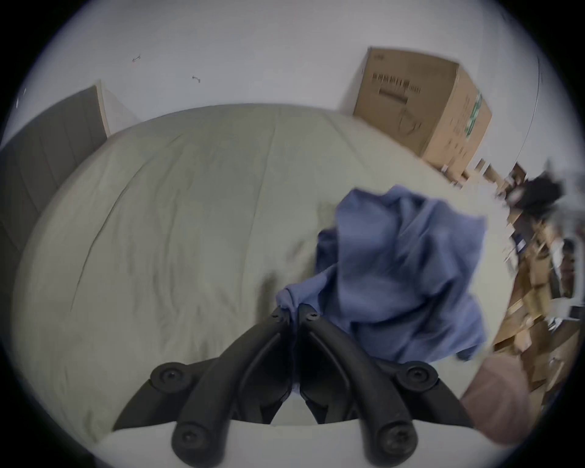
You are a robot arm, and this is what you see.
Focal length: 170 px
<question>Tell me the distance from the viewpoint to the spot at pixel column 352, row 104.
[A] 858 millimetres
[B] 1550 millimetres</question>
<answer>A</answer>
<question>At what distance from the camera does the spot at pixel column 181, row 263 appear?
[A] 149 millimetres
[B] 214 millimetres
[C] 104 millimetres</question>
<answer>A</answer>
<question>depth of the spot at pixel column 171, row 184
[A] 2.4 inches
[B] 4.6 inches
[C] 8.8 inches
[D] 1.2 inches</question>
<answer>C</answer>
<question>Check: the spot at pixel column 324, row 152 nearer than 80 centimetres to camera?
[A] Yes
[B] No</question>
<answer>A</answer>
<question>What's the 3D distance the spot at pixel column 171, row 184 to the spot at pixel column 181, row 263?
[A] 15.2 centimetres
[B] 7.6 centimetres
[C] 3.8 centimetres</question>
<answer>A</answer>
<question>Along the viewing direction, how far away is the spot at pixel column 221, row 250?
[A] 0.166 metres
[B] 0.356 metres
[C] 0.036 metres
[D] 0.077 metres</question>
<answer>A</answer>
